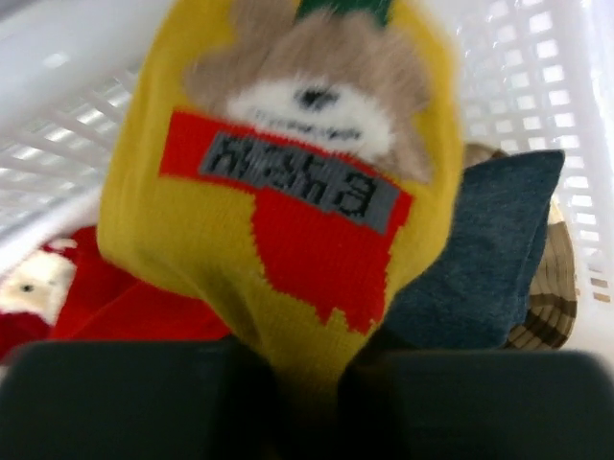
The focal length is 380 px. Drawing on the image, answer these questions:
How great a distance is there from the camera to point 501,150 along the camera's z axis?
173 millimetres

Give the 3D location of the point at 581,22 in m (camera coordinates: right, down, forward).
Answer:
(0.096, -0.074, 0.133)

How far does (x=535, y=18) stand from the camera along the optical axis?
0.139 m

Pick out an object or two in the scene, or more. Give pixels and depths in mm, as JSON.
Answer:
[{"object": "basket", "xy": [537, 77], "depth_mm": 151}, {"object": "yellow bear sock", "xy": [288, 172], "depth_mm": 72}]

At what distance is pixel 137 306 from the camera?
11.7 centimetres

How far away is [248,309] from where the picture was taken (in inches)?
2.69

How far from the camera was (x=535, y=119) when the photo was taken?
16.2 centimetres

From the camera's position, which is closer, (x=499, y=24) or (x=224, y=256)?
(x=224, y=256)

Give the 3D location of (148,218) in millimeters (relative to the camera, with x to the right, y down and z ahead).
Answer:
(-32, -2, 74)

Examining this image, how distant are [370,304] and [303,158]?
0.100 feet

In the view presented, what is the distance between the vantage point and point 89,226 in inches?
6.56

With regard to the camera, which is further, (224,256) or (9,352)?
(9,352)

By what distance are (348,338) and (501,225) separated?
0.442 feet

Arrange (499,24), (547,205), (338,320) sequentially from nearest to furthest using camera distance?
(338,320) → (499,24) → (547,205)

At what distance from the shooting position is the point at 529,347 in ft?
0.717

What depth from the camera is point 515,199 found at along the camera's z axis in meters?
0.164

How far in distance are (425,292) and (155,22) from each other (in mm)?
173

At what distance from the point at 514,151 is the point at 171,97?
0.522ft
